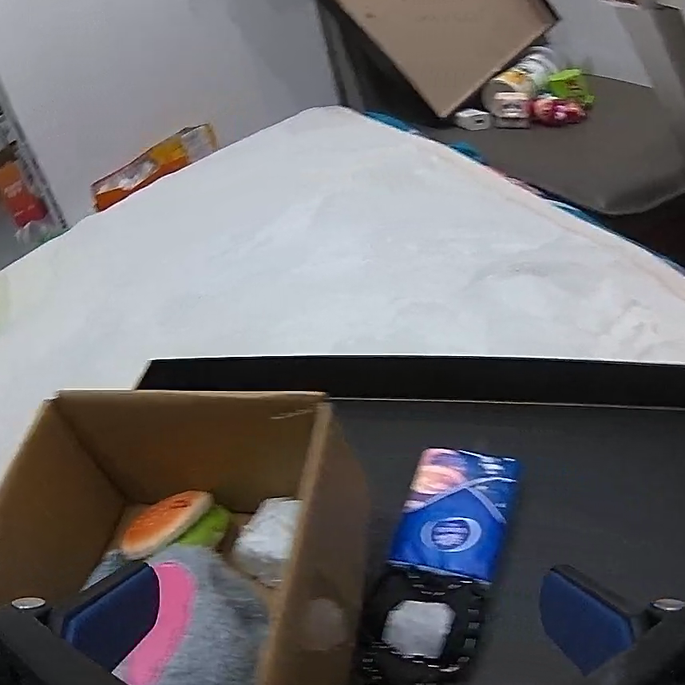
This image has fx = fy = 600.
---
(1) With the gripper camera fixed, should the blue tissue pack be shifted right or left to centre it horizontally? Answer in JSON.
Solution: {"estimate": "left"}
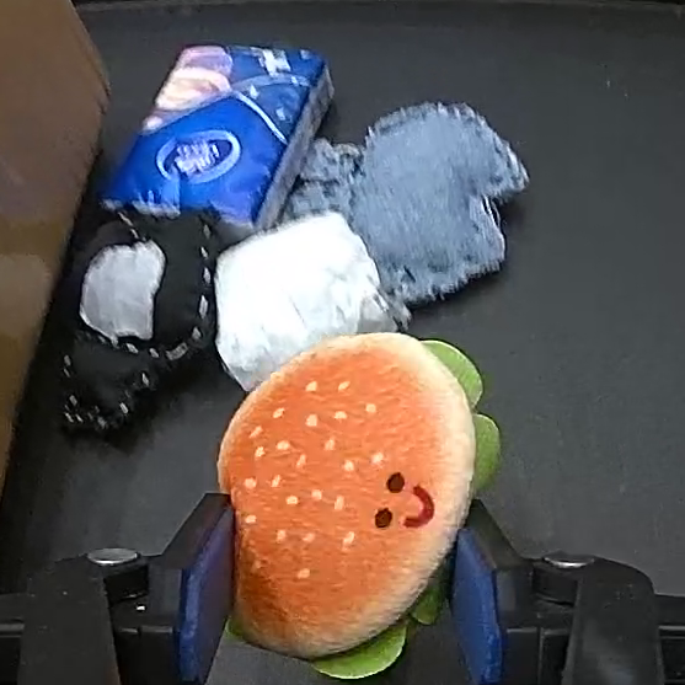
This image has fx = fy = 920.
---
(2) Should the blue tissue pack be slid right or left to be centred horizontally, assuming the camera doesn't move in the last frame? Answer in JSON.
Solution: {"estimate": "right"}
